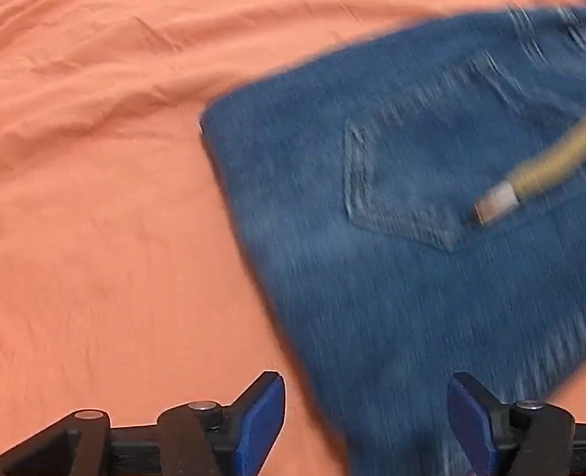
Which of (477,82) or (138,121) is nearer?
(477,82)

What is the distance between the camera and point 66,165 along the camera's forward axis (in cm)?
35.4

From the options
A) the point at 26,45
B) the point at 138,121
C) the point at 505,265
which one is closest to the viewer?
the point at 505,265

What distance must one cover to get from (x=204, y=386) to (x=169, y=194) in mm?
133

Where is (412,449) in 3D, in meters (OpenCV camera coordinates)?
(0.047, 0.086, 0.194)

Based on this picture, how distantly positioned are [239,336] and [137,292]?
6.9cm

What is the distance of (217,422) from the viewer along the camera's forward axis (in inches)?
4.01

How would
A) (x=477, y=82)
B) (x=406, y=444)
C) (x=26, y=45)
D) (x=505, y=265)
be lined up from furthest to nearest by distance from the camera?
(x=26, y=45)
(x=477, y=82)
(x=505, y=265)
(x=406, y=444)

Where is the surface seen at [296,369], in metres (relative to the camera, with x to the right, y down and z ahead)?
(0.001, 0.062, 0.239)

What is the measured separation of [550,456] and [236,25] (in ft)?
1.44

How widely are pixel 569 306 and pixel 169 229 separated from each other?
0.23 m

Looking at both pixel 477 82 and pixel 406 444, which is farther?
pixel 477 82

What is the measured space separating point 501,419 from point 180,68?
38.2cm

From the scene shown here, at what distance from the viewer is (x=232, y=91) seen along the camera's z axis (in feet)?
1.19

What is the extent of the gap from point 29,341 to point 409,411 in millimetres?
215

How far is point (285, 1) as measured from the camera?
447 millimetres

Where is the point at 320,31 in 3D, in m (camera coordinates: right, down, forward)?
(0.020, -0.176, 0.416)

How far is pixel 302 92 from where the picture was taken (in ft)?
1.10

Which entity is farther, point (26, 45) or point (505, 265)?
point (26, 45)

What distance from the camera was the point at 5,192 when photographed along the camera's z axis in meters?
0.35

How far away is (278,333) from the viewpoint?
253 millimetres

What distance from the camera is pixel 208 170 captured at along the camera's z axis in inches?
13.04

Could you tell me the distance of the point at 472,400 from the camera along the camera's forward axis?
0.357ft
